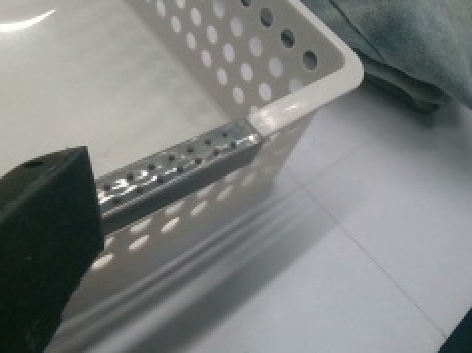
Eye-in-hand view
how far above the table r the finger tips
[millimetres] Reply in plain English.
The tips are 101 mm up.

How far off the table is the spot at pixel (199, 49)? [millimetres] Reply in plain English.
Its height is 23 mm.

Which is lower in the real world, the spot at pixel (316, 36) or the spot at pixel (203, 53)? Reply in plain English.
It's the spot at pixel (203, 53).

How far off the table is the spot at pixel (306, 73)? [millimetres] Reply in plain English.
It's 64 mm up.

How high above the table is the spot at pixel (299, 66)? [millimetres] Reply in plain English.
Its height is 64 mm.

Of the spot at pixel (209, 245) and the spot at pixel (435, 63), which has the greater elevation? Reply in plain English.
It's the spot at pixel (435, 63).

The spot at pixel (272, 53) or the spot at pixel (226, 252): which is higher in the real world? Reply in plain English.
It's the spot at pixel (272, 53).

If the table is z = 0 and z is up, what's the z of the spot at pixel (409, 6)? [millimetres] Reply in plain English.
It's 70 mm up.

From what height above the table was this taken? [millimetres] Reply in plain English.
It's 182 mm up.

